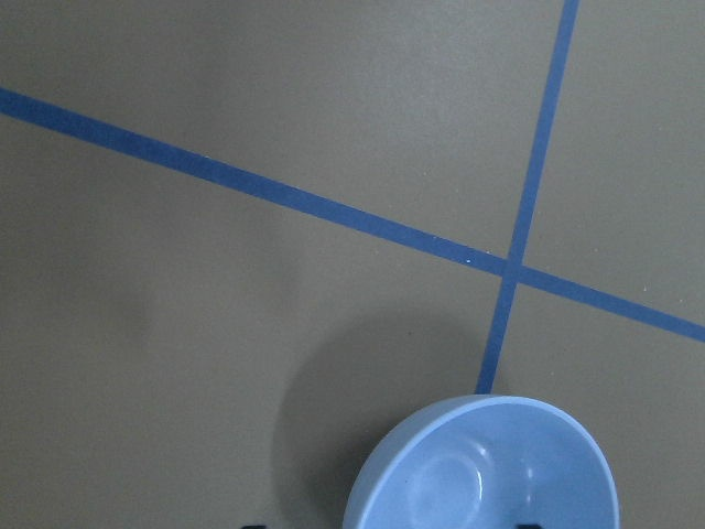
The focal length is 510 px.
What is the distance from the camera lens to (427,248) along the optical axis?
0.27 metres

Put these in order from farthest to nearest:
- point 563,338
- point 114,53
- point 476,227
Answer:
point 563,338 → point 476,227 → point 114,53

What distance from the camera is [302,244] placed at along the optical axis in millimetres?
244

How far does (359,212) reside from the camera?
254mm

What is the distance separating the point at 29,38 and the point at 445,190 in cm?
19.8

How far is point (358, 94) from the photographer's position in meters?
0.25

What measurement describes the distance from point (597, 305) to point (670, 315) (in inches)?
2.37

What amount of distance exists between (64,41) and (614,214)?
300mm

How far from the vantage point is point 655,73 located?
1.041 feet

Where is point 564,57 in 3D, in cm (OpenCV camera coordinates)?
(12.2, -12.0, 29.4)

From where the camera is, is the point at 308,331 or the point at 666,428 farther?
the point at 666,428

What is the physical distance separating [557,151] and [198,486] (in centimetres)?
25.8

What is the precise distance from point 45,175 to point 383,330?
16.5 centimetres

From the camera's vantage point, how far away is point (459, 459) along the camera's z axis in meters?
0.26

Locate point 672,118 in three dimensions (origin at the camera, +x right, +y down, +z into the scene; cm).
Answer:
(20.3, -9.4, 32.3)

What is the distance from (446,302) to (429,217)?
46 mm

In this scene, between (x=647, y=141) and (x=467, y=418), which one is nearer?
(x=467, y=418)

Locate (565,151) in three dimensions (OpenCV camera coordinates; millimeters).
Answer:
(123, -66, 295)

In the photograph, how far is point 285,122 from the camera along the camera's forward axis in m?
0.24

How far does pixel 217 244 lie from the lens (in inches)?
9.11

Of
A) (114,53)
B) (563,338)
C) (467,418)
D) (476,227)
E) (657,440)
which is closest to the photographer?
(114,53)

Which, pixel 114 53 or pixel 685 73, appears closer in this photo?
pixel 114 53

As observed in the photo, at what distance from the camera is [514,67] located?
11.13 inches
